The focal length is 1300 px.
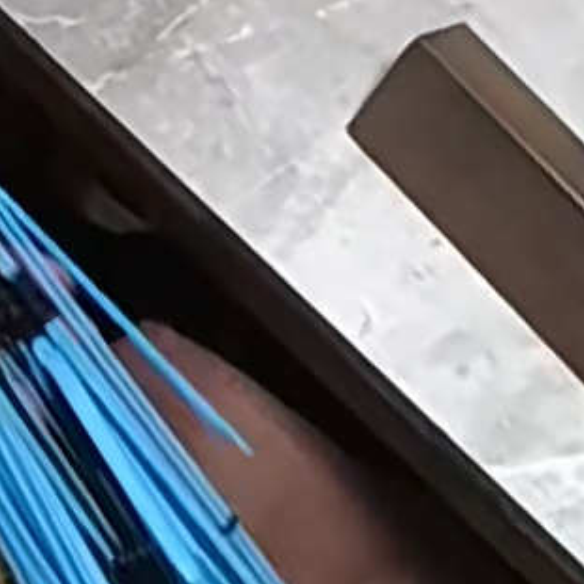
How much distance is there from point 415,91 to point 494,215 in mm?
43

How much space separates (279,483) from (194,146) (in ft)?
0.575

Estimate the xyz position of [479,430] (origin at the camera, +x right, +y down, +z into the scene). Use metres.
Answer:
(0.053, 0.040, 0.379)

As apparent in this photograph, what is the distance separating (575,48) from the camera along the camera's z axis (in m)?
0.412

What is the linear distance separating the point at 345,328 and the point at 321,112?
0.068 meters

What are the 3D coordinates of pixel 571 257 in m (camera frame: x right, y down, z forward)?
(0.077, -0.009, 0.372)

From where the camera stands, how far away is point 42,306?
423mm

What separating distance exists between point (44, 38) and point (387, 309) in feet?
0.446

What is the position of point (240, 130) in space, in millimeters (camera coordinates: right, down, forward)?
(-16, -49, 399)

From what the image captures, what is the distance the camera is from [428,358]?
383 millimetres

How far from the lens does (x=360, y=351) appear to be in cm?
38.3

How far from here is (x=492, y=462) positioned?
37.6cm

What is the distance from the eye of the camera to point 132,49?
0.404 m

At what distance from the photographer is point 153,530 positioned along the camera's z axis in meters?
0.448

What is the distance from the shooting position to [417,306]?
1.266 ft

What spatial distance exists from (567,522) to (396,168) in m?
0.113

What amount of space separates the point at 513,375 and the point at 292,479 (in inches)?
6.37

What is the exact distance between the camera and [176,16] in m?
0.409
